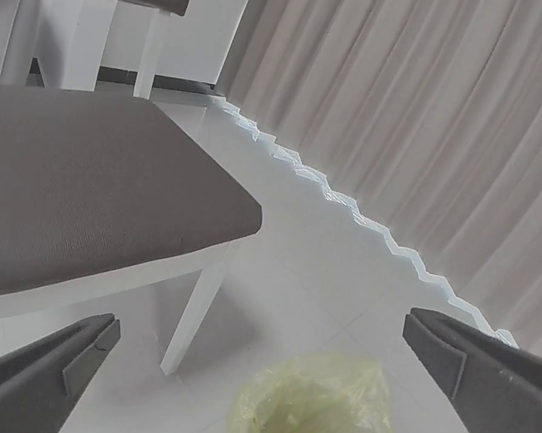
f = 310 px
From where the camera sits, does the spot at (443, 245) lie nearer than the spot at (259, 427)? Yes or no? no
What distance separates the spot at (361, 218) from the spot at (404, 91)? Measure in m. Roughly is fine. 0.6
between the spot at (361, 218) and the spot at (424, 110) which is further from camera spot at (361, 218)
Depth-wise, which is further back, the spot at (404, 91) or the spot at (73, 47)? spot at (404, 91)
